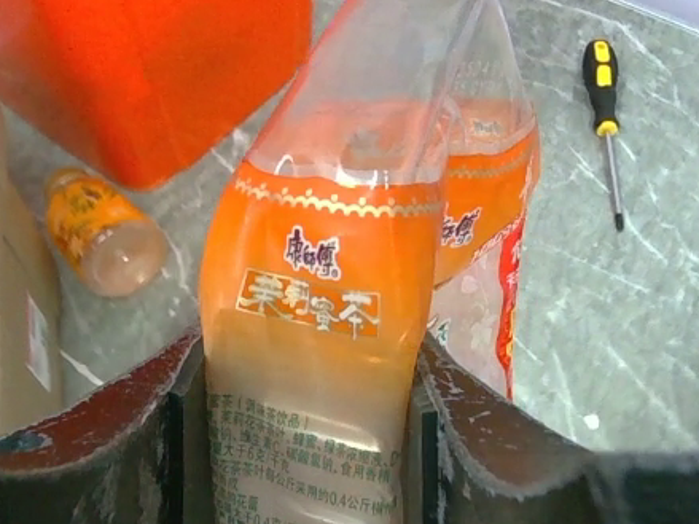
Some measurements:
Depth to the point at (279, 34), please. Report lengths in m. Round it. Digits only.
0.58

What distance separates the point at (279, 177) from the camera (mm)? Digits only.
108

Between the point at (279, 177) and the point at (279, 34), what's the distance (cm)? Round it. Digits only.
51

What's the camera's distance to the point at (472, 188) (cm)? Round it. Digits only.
14

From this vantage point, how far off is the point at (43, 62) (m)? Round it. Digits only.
0.47

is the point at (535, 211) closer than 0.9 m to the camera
Yes.

